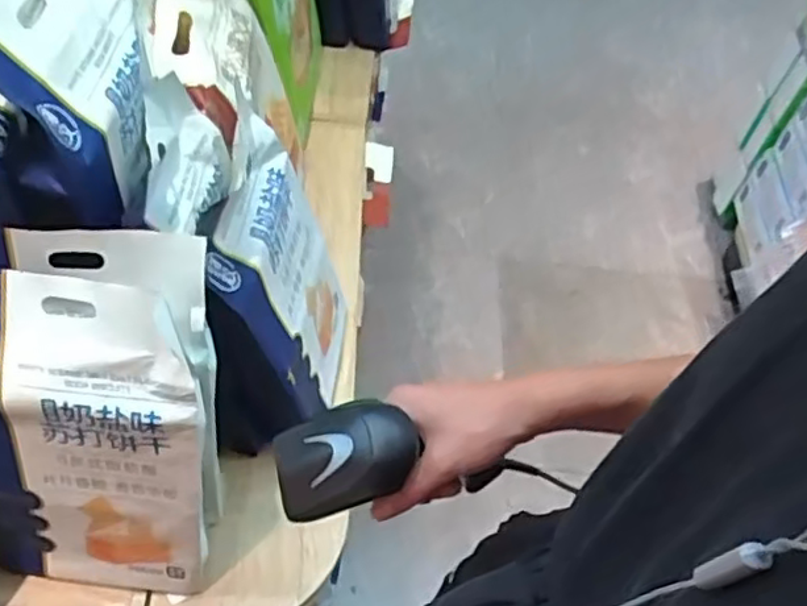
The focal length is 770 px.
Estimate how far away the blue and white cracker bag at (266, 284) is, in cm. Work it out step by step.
Edge pixels: (255, 115), (285, 431)
True size ≈ 33.3 cm
Size in pixels = √((285 − 255)² + (431 − 115)²) = 317 px
Depth = focal length × true size / size in pixels = 770 × 33.3 / 317 = 80.9 cm
